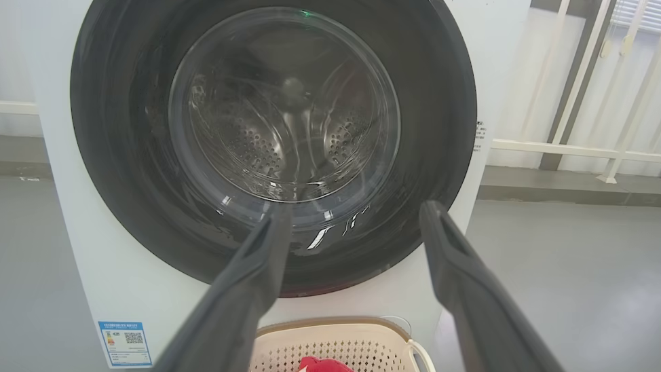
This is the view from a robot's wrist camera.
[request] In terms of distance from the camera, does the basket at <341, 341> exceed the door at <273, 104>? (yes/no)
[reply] Yes.
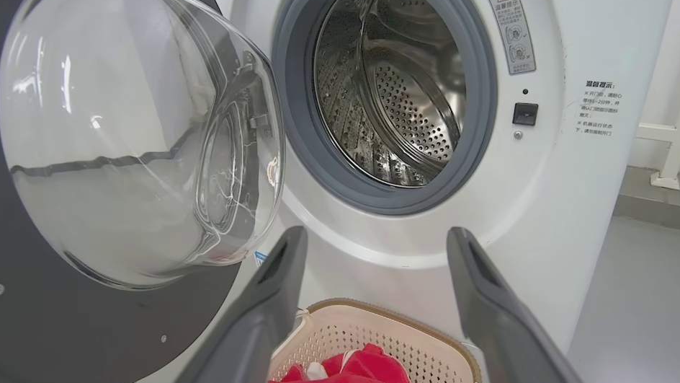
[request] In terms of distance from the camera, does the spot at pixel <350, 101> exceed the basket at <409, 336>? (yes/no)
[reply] Yes.
